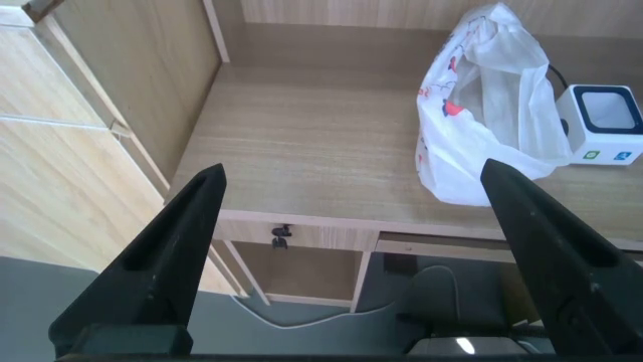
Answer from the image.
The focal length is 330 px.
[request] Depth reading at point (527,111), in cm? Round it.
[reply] around 48 cm
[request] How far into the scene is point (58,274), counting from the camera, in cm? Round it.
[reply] around 115 cm
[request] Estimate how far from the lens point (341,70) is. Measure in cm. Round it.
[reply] around 62 cm
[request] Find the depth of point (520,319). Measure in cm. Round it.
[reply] around 95 cm
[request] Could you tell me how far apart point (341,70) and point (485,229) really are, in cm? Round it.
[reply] around 37 cm
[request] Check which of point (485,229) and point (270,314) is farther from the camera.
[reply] point (270,314)
